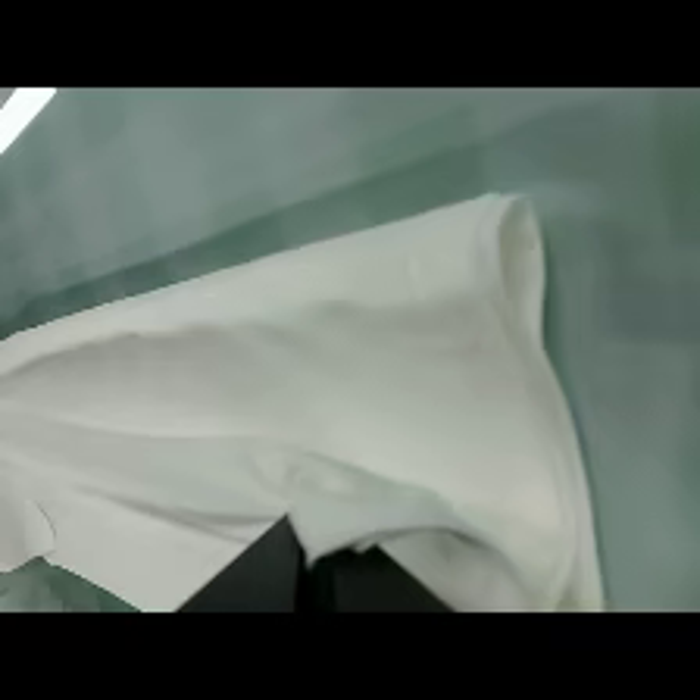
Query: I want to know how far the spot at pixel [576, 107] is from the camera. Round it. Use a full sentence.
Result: From the look of it, the spot at pixel [576, 107] is 15 centimetres from the camera.
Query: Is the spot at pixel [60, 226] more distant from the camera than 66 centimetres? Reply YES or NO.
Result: NO
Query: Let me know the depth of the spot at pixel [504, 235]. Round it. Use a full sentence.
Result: The spot at pixel [504, 235] is at a depth of 17 centimetres.
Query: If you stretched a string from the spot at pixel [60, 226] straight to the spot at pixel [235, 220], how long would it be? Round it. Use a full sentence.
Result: Taking depth into account, the spot at pixel [60, 226] and the spot at pixel [235, 220] are 16 centimetres apart.
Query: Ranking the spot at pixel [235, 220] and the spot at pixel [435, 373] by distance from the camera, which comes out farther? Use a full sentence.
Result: Of the spot at pixel [235, 220] and the spot at pixel [435, 373], the more distant from the viewpoint is the spot at pixel [235, 220].
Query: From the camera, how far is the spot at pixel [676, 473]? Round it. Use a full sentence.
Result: The spot at pixel [676, 473] lies at roughly 16 centimetres from the camera.
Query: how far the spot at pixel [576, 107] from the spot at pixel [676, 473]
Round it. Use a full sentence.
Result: Measured in 3D, the distance from the spot at pixel [576, 107] to the spot at pixel [676, 473] is 8 centimetres.
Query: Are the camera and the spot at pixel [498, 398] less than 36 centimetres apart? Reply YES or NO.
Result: YES
